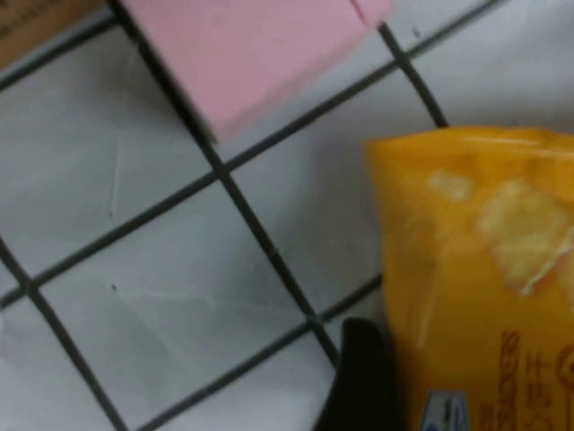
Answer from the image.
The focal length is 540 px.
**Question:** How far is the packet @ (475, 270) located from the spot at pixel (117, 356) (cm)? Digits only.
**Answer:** 8.5

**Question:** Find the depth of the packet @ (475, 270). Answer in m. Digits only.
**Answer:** 0.103

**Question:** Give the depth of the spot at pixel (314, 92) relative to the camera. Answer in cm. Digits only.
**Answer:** 13.5

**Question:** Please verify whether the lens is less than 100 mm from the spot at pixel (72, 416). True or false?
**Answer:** False.

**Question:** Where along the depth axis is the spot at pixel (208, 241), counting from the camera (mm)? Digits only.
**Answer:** 133

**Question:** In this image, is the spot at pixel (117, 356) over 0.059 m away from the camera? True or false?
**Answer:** True.

